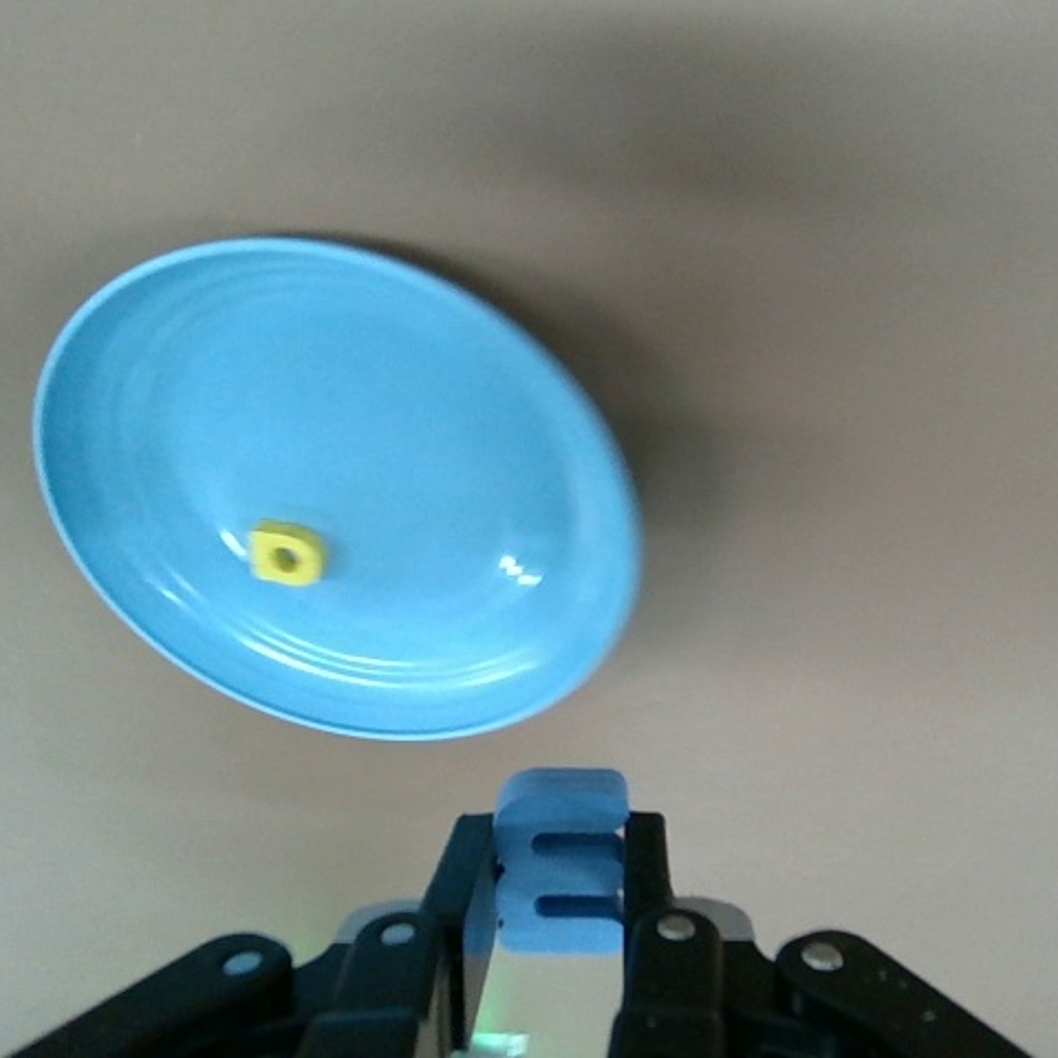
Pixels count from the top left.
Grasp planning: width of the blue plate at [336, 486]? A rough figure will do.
195 mm

